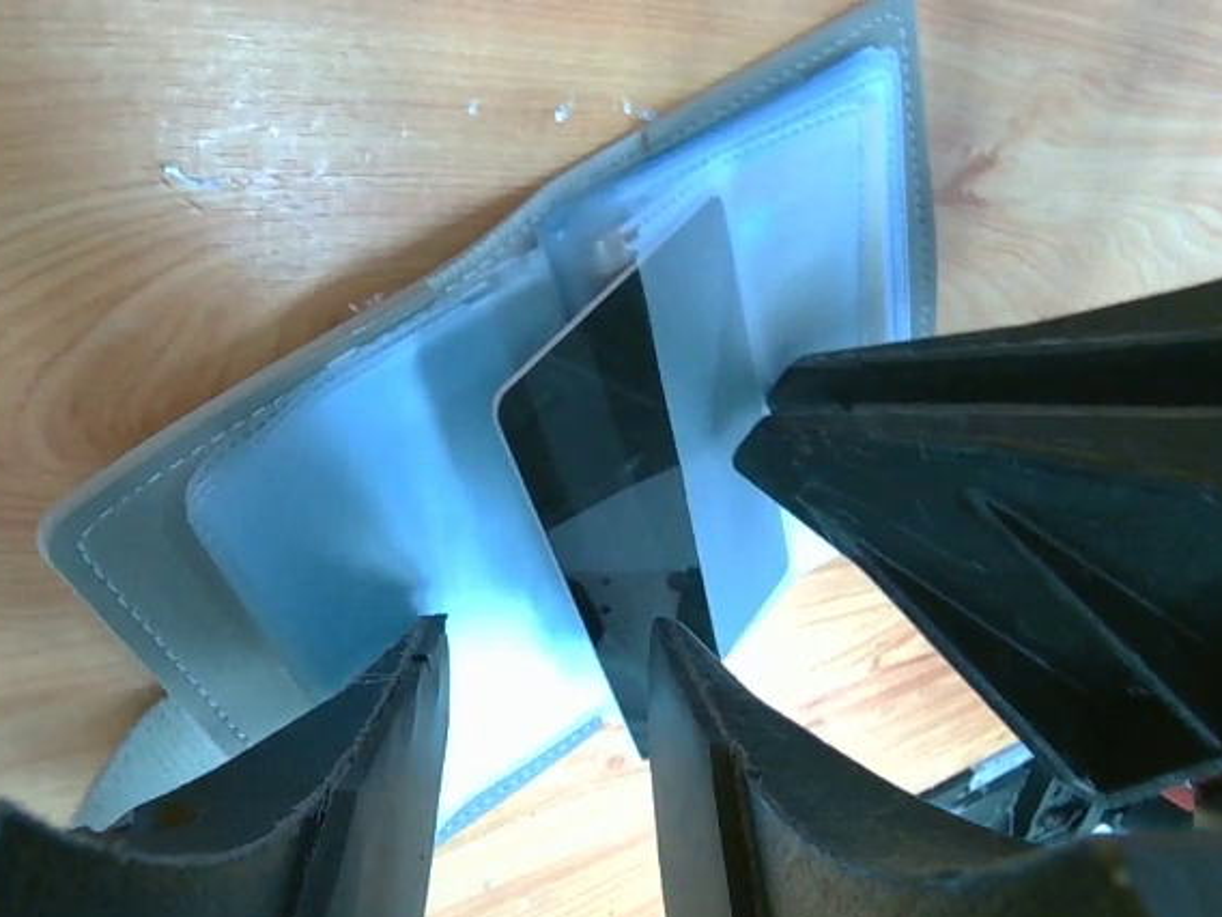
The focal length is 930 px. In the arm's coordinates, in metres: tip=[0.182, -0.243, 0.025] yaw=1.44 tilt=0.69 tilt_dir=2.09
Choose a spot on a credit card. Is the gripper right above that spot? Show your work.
Credit card: at (640, 463)
Spot straight below the gripper: (495, 590)
Error right in the image ≈ 0.017 m
Error up in the image ≈ 0.026 m
Image right, in the arm's axes = (cos(yaw), sin(yaw)) = (cos(1.44), sin(1.44)) = (0.130, 0.991)
Image up, in the arm's axes = (-sin(yaw), cos(yaw)) = (-0.991, 0.130)
Move = error right × image right + error up × image up = 0.017 × (0.130, 0.991) + 0.026 × (-0.991, 0.130) = (-0.024, 0.020) m
New position = tip + move = (0.182, -0.243) + (-0.024, 0.020) = (0.158, -0.223) m
Length of the move = √((-0.024)² + 0.020²) = 0.031 m
Lined up (within 0.02 m)? 0.031 ≥ 0.02, so no
